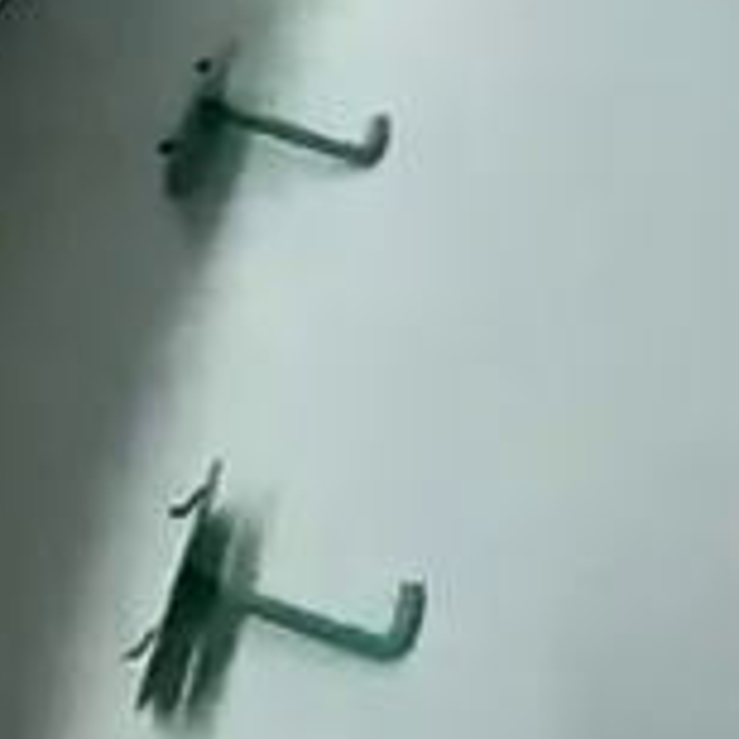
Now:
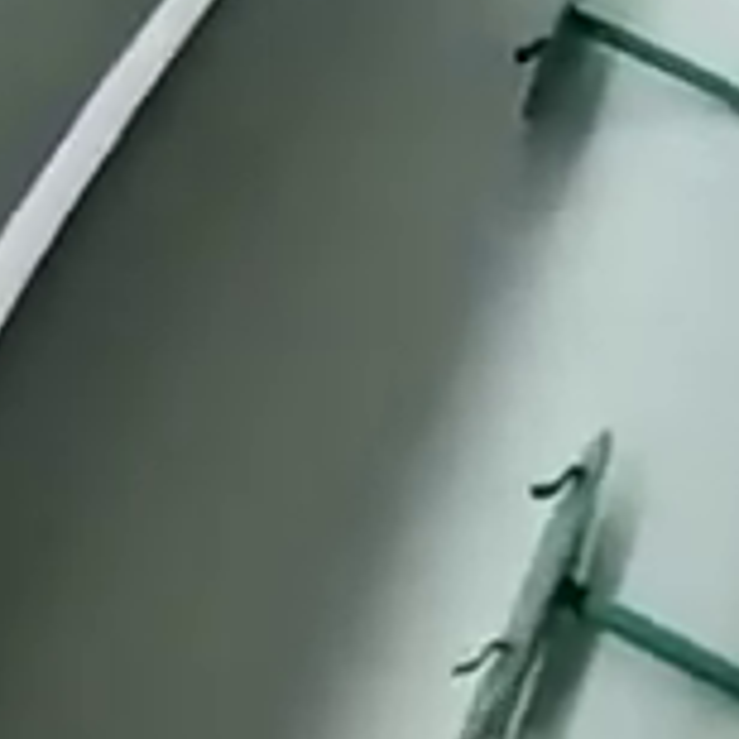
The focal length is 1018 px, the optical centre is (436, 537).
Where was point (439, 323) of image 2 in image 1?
[109, 382]
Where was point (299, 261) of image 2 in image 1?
[1, 343]
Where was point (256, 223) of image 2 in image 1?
out of view
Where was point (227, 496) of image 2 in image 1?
out of view
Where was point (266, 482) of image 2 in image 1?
out of view
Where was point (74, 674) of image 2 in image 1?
out of view
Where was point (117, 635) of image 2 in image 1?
out of view
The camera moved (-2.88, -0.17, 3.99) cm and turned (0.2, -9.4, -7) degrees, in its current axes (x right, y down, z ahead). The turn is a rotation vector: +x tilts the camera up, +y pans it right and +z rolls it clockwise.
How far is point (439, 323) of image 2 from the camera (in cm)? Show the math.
Same point in image 1: (109, 382)
Lens distortion: too large to triangulate
Depth ≈ 16.0 cm
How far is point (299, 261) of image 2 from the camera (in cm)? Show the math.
Same point in image 1: (1, 343)
Lens distortion: too large to triangulate
Depth ≈ 16.7 cm
